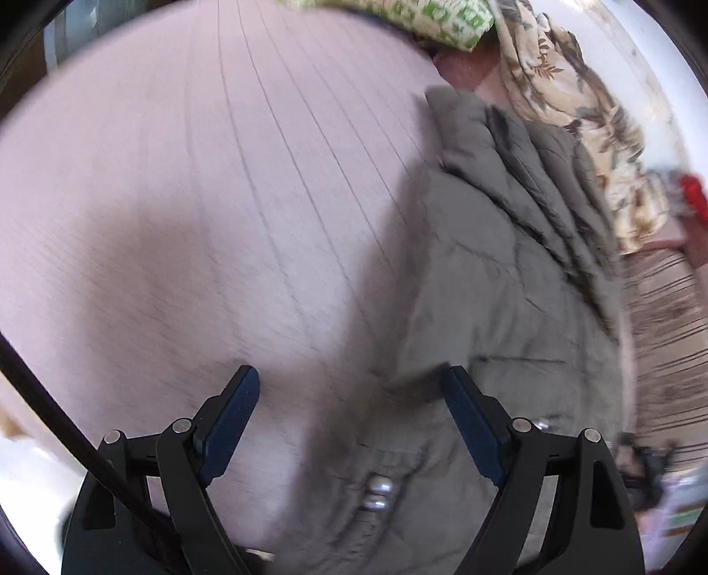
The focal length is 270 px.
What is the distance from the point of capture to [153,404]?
3.50 inches

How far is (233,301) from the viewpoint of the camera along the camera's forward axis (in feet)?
0.388

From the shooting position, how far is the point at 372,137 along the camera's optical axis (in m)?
0.206

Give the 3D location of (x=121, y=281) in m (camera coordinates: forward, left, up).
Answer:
(0.095, 0.110, 0.007)

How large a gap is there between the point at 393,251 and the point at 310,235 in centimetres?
5.5

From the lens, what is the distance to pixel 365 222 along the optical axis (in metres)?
0.169

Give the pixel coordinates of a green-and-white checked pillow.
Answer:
(424, 17)

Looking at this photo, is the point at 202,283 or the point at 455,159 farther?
the point at 455,159

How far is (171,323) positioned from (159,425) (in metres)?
0.047

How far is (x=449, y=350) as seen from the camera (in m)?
0.118

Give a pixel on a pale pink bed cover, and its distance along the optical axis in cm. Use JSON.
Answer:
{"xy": [200, 176], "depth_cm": 12.9}

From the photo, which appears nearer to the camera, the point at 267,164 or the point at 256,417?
the point at 256,417

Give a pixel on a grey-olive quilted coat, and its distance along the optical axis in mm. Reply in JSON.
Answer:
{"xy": [499, 283], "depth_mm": 150}

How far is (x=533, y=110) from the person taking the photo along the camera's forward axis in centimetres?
36.9

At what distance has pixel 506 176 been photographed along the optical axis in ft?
0.653

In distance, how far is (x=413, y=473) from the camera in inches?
3.73

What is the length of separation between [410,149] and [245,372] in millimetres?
229

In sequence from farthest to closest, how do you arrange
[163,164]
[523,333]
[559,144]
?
[559,144], [523,333], [163,164]

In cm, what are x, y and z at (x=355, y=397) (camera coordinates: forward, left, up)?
(13.0, -0.1, -5.1)

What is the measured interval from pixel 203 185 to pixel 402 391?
149 mm
